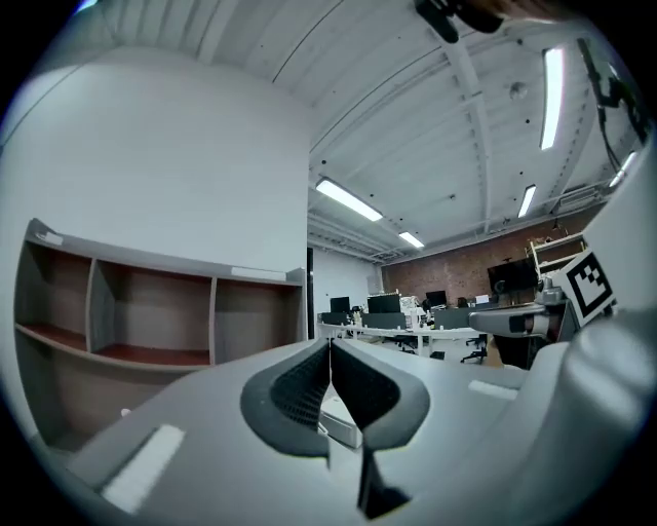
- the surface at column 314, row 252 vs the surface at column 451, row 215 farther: surface at column 314, row 252
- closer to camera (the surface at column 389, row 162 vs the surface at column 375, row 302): surface at column 389, row 162
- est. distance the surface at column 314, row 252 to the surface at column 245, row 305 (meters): 3.8
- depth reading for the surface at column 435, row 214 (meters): 2.9
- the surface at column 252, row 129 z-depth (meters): 0.6
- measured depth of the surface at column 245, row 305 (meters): 0.5
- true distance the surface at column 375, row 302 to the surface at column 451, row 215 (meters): 2.7
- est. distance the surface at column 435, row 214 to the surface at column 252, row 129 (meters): 3.6
